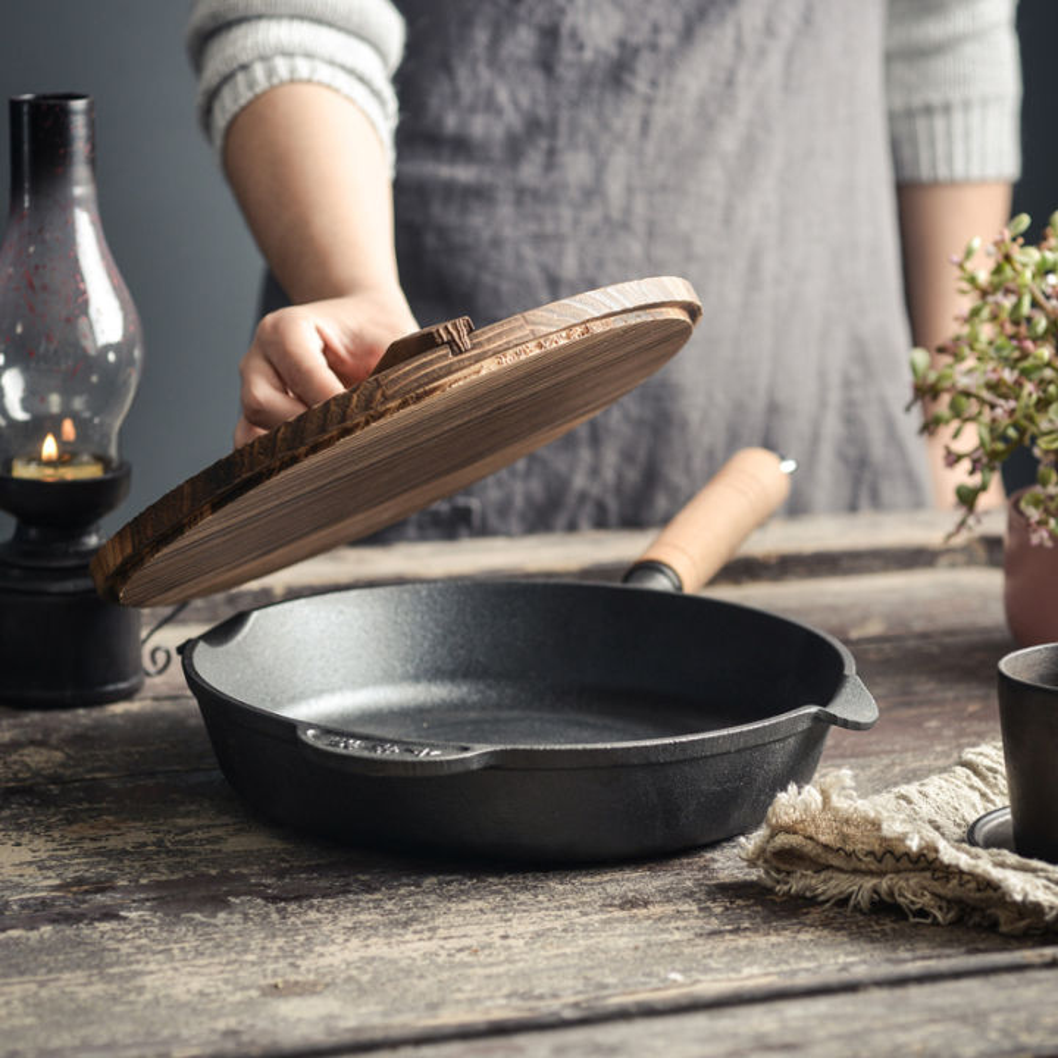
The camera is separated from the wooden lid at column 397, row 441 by 87.6 cm.
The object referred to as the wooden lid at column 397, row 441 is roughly 24.7 cm long.
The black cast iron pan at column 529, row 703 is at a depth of 103.6 cm.
